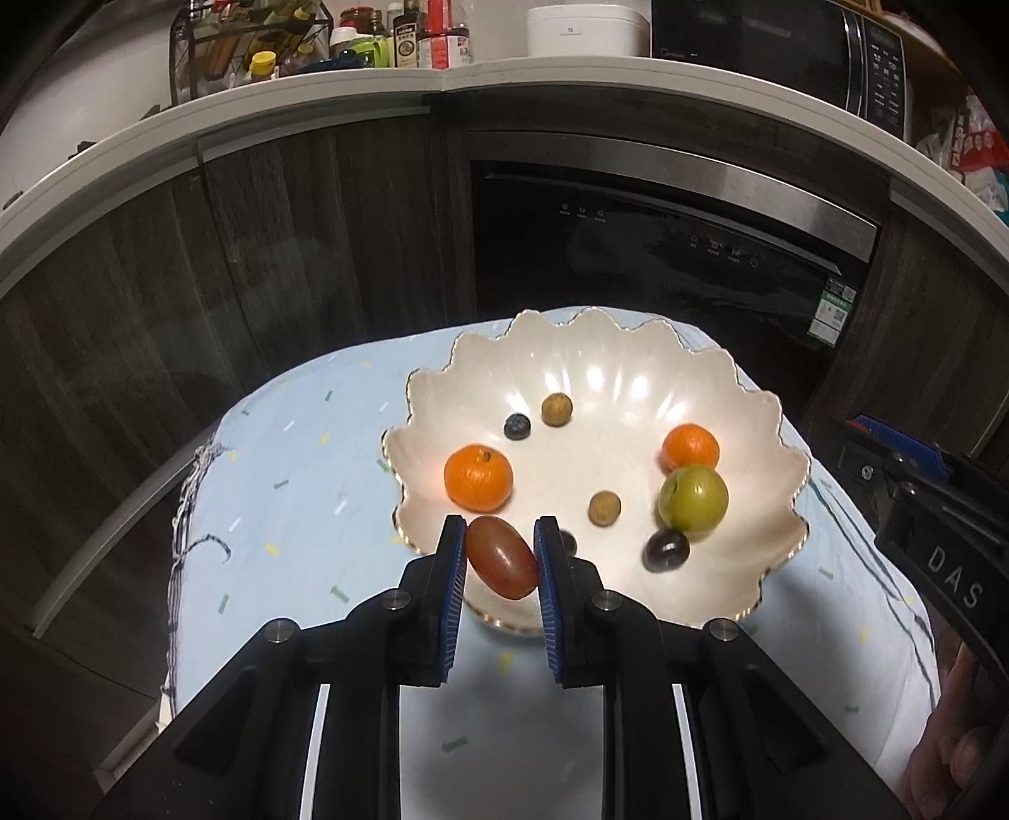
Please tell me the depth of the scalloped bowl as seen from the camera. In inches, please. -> 12.9 inches
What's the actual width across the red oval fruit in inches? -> 0.7 inches
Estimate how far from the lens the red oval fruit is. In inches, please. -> 4.2 inches
